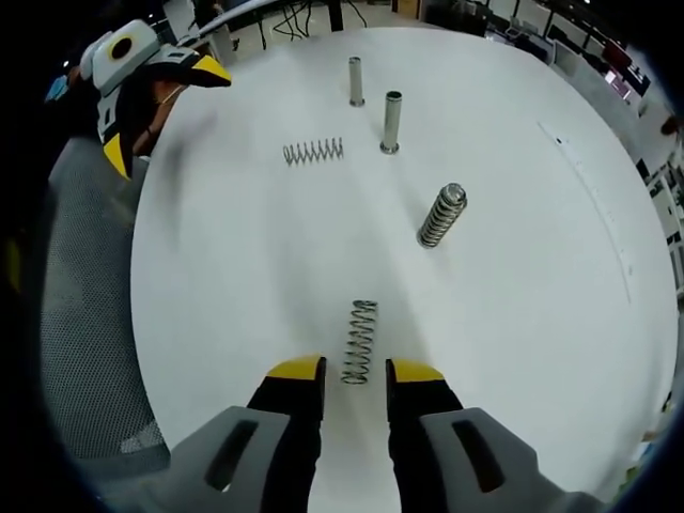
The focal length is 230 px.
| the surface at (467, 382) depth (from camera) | 12.1 cm |
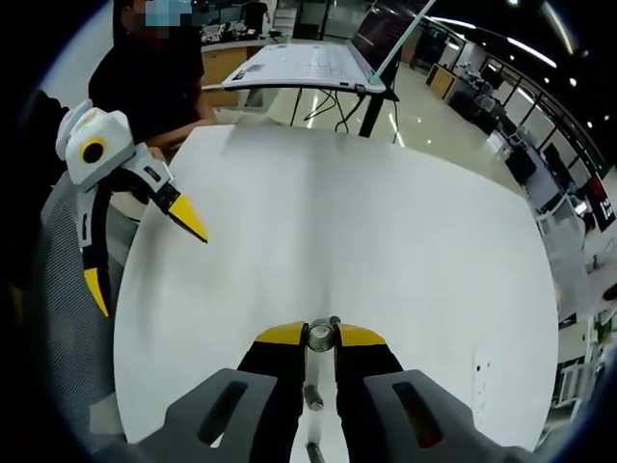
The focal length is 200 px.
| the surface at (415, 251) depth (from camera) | 29.3 cm |
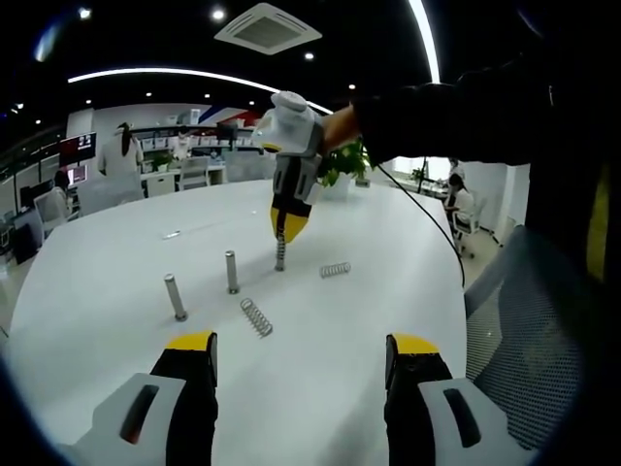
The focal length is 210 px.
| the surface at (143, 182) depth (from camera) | 192.8 cm |
